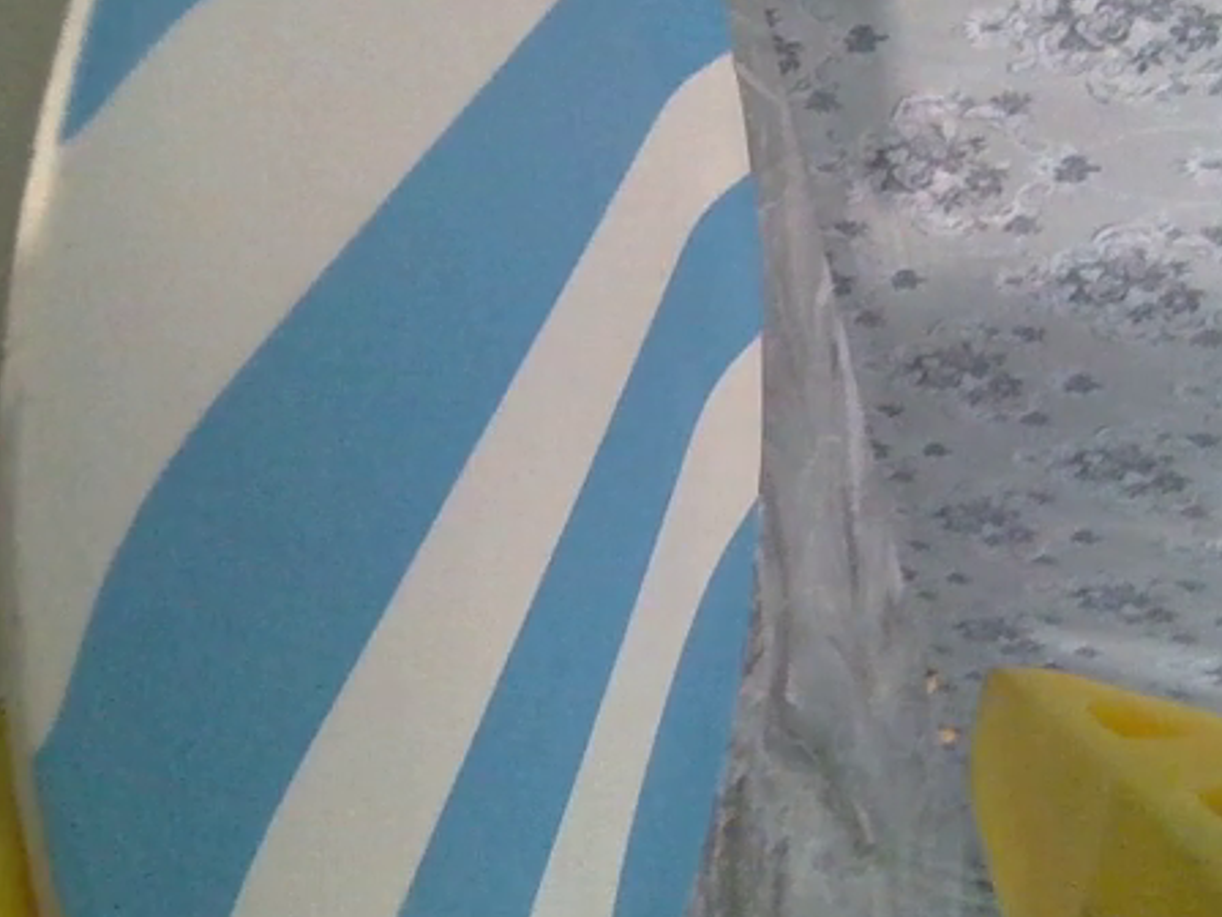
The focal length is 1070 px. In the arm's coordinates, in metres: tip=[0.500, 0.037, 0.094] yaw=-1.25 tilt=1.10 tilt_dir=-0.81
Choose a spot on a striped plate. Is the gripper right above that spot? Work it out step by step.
Striped plate: at (391, 356)
Where the gripper would land: (504, 711)
Error right in the picture ≈ -0.016 m
Error up in the picture ≈ 0.033 m
Picture right, in the arm's axes = (cos(yaw), sin(yaw)) = (cos(-1.25), sin(-1.25)) = (0.315, -0.949)
Picture up, in the arm's axes = (-sin(yaw), cos(yaw)) = (0.949, 0.315)
Move = error right · picture right + error up · picture up = -0.016 · (0.315, -0.949) + 0.033 · (0.949, 0.315) = (0.026, 0.026) m
Goal = tip + move = (0.500, 0.037) + (0.026, 0.026) = (0.526, 0.063) m
Length of the move = √(0.026² + 0.026²) = 0.037 m
Lined up (within 0.02 m)? 0.037 ≥ 0.02, so no
